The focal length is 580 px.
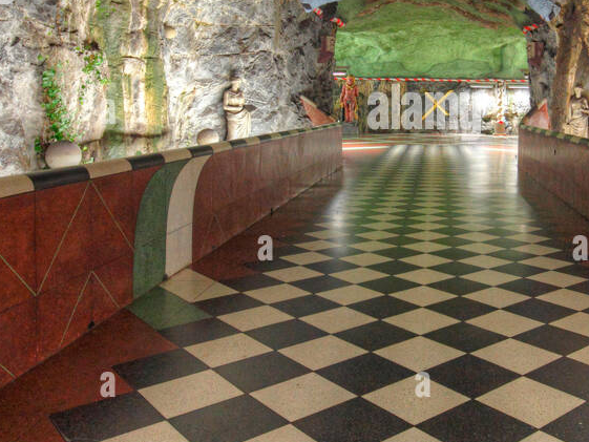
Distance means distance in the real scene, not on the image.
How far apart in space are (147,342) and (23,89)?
649cm

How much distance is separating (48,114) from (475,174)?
703 centimetres

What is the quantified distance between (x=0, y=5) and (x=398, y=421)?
25.3 feet

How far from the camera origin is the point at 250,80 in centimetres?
1364

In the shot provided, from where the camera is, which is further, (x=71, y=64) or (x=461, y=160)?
(x=461, y=160)

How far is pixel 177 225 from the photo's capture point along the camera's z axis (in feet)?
15.0

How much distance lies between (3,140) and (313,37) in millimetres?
9611

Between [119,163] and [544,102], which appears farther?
[544,102]

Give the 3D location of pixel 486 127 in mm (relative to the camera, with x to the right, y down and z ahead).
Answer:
(9969, -4823, 28208)

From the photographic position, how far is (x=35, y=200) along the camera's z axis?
9.80 ft

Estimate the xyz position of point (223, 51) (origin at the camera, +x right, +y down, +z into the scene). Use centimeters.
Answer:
(-143, -374, 1301)

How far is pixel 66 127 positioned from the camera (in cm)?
950

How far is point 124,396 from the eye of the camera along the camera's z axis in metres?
2.70

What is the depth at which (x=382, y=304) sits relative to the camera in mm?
3675

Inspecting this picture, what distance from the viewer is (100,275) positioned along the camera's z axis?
3567 millimetres

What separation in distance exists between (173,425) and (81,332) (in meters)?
1.19

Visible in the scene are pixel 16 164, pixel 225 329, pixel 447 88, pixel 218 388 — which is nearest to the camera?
pixel 218 388

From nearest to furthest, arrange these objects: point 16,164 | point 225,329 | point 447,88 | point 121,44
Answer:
1. point 225,329
2. point 16,164
3. point 121,44
4. point 447,88

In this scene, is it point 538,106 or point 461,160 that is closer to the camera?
point 461,160

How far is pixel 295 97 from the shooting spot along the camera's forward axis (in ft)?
51.0

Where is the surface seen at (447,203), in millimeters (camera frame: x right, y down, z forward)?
(2062, -242, 7445)

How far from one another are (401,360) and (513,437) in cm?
81

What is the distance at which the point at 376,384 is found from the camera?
8.55 feet
